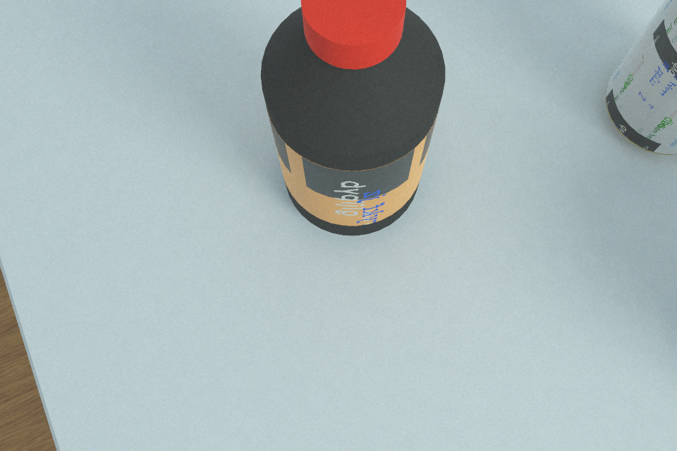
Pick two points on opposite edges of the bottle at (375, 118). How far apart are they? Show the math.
Actual span ≈ 5.6 cm
Edges: (269, 118), (436, 118)
Span in pixels = 436 − 269 = 167 px
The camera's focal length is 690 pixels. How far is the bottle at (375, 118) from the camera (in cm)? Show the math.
Depth = focal length × actual span ÷ span in pixels = 690 × 5.6 ÷ 167 = 23.1 cm
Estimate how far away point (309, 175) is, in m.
0.25
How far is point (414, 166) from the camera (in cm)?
26.1
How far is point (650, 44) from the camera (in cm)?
27.7
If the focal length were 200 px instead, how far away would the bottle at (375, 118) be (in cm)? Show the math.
Depth = focal length × actual span ÷ span in pixels = 200 × 5.6 ÷ 167 = 6.7 cm
